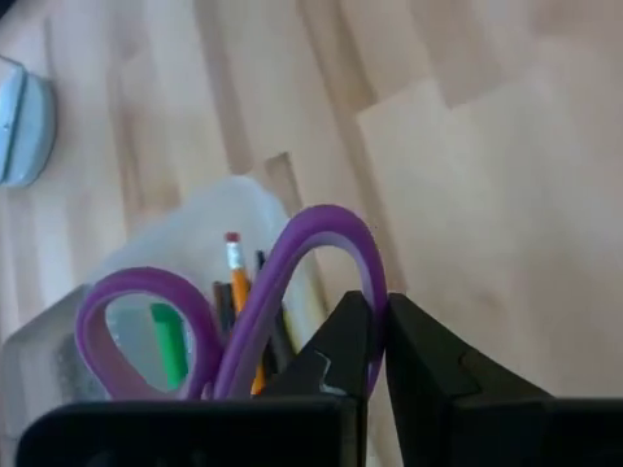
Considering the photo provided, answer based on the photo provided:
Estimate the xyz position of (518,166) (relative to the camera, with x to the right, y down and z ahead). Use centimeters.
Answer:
(8.9, -2.9, 17.6)

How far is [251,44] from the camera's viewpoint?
10.39 inches

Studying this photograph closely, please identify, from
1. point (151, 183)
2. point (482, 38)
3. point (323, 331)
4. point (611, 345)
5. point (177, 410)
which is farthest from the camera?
point (151, 183)

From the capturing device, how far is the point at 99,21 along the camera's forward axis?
354 mm

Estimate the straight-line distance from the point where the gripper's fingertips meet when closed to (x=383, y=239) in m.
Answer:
0.10

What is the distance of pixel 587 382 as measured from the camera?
156mm

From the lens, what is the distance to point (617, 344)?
15.2cm

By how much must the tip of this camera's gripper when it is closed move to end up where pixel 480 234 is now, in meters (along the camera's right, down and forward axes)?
(0.058, -0.020, 0.074)

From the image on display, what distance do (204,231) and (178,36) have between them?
144 millimetres

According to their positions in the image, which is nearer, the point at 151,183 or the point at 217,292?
the point at 217,292

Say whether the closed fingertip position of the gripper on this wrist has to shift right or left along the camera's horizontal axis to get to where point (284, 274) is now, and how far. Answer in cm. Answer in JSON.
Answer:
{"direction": "left", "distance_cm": 2.4}

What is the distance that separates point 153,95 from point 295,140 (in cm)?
13.3

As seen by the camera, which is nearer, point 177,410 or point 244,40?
point 177,410

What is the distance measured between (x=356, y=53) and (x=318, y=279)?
122 millimetres

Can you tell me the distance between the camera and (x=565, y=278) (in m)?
0.16

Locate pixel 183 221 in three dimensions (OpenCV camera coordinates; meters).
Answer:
(-0.083, -0.008, 0.279)

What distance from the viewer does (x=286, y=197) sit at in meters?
0.24

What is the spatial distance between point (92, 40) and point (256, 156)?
21.1 centimetres

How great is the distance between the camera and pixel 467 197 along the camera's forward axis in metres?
0.19

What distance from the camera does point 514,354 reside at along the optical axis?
17.1 centimetres

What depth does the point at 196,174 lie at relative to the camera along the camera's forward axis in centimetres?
27.9

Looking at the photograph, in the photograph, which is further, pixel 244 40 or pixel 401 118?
pixel 244 40

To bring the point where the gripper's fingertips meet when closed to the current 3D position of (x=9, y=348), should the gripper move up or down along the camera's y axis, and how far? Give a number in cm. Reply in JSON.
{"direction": "down", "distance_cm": 6.7}

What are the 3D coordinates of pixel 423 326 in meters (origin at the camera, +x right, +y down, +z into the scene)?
(0.022, 0.018, 0.082)

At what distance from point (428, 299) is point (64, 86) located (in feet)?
1.18

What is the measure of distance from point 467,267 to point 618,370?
0.223ft

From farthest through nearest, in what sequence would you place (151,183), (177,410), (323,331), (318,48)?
1. (151,183)
2. (318,48)
3. (323,331)
4. (177,410)
